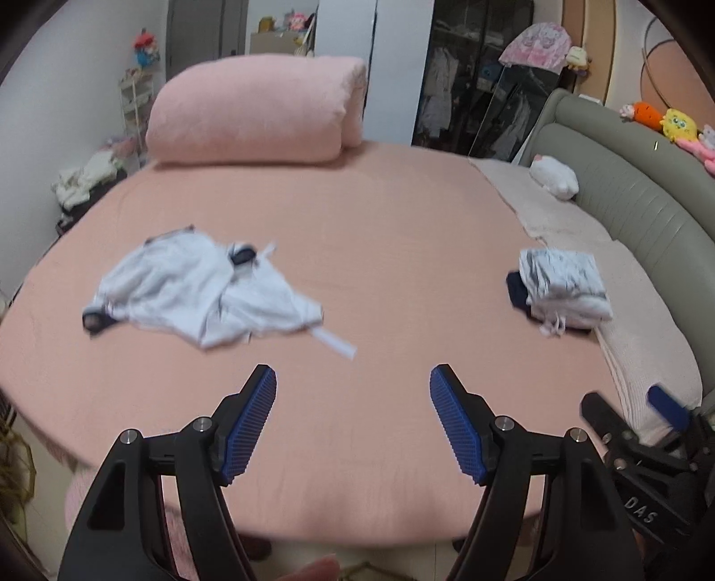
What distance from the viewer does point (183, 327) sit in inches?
13.29

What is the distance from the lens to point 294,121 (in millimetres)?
707

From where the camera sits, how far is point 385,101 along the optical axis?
62.41 inches

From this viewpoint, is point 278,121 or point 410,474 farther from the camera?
point 278,121

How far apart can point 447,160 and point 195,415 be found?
130.2 centimetres

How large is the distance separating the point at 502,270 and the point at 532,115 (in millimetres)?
1951

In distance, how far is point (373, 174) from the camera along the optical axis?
83.9 cm

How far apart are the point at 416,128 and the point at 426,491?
6.876ft

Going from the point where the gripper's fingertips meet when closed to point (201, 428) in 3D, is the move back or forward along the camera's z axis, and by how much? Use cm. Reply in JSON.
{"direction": "back", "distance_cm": 6.2}

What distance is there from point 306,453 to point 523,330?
404 millimetres

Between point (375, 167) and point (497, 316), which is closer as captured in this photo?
point (497, 316)

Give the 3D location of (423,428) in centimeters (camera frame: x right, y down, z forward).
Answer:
(8.6, 16.0, 29.8)

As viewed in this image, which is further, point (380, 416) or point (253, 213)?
point (253, 213)

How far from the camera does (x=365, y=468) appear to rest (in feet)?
0.855

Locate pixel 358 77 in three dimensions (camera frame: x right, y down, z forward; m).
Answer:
(0.021, -0.759, 0.735)

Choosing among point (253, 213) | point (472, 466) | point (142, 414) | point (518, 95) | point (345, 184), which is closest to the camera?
point (472, 466)

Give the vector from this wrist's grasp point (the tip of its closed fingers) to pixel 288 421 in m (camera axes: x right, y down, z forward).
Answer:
(-0.074, 0.110, 0.161)

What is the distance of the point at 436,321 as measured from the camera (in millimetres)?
421

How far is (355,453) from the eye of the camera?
0.891 ft

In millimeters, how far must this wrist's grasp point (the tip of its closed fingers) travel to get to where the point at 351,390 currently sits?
214

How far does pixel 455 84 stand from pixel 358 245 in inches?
70.62

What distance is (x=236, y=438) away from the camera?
0.232 ft

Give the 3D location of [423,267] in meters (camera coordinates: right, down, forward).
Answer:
(0.136, -0.056, 0.515)

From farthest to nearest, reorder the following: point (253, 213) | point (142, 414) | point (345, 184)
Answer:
1. point (345, 184)
2. point (253, 213)
3. point (142, 414)

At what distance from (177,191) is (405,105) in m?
1.652

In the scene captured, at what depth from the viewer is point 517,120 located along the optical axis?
1516mm

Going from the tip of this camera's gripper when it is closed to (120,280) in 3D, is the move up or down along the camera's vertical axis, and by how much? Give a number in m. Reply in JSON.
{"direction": "up", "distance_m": 0.061}
